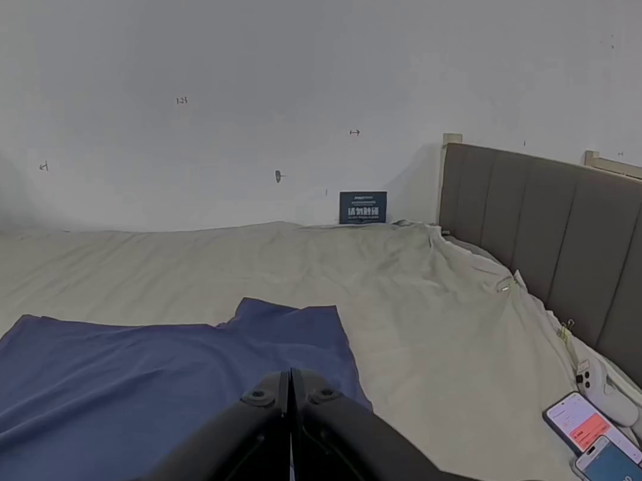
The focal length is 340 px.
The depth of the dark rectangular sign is 1247 mm.
